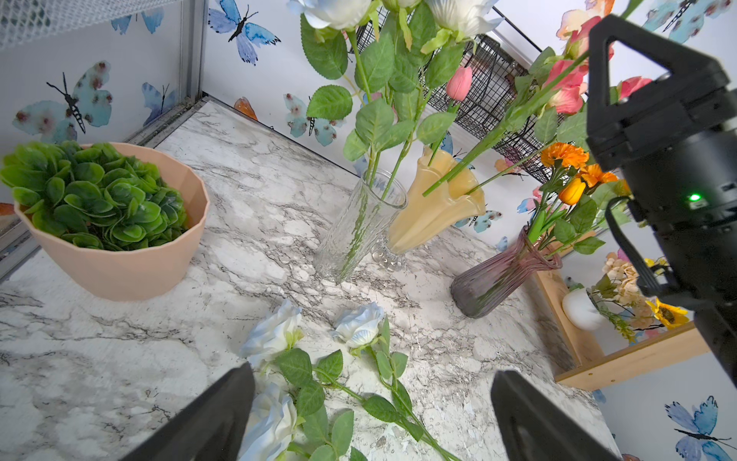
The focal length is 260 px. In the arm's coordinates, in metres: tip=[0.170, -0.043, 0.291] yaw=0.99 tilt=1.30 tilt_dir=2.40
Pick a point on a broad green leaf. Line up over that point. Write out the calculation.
Broad green leaf: at (331, 103)
Going straight down, the gripper lands: below the image
Gap right in the image ~ -0.039 m
Gap up in the image ~ 0.256 m
Image right, in the arm's axes = (cos(yaw), sin(yaw)) = (cos(0.99), sin(0.99)) = (0.549, 0.836)
Image up, in the arm's axes = (-sin(yaw), cos(yaw)) = (-0.836, 0.549)
Move = gap right * image right + gap up * image up = -0.039 * (0.549, 0.836) + 0.256 * (-0.836, 0.549) = (-0.235, 0.108) m
Target = tip + move = (0.170, -0.043) + (-0.235, 0.108) = (-0.065, 0.065) m
Length of the move = sqrt((-0.235)**2 + 0.108**2) = 0.259 m
Lined up already (within 0.02 m)? 0.259 >= 0.02, so no
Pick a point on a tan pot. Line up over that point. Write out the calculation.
Tan pot: at (121, 276)
Going straight down, the gripper lands: below the image
Gap right in the image ~ -0.162 m
Gap up in the image ~ 0.120 m
Image right, in the arm's axes = (cos(yaw), sin(yaw)) = (cos(0.99), sin(0.99)) = (0.549, 0.836)
Image up, in the arm's axes = (-sin(yaw), cos(yaw)) = (-0.836, 0.549)
Move = gap right * image right + gap up * image up = -0.162 * (0.549, 0.836) + 0.120 * (-0.836, 0.549) = (-0.189, -0.070) m
Target = tip + move = (0.170, -0.043) + (-0.189, -0.070) = (-0.019, -0.113) m
Length of the move = sqrt((-0.189)**2 + (-0.070)**2) = 0.202 m
Lined up already (within 0.02 m)? 0.202 >= 0.02, so no
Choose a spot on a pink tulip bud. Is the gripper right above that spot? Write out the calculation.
Pink tulip bud: at (459, 85)
Going straight down, the gripper lands: below the image
Gap right in the image ~ 0.127 m
Gap up in the image ~ 0.398 m
Image right, in the arm's axes = (cos(yaw), sin(yaw)) = (cos(0.99), sin(0.99)) = (0.549, 0.836)
Image up, in the arm's axes = (-sin(yaw), cos(yaw)) = (-0.836, 0.549)
Move = gap right * image right + gap up * image up = 0.127 * (0.549, 0.836) + 0.398 * (-0.836, 0.549) = (-0.263, 0.325) m
Target = tip + move = (0.170, -0.043) + (-0.263, 0.325) = (-0.093, 0.282) m
Length of the move = sqrt((-0.263)**2 + 0.325**2) = 0.418 m
Lined up (within 0.02 m)? 0.418 >= 0.02, so no
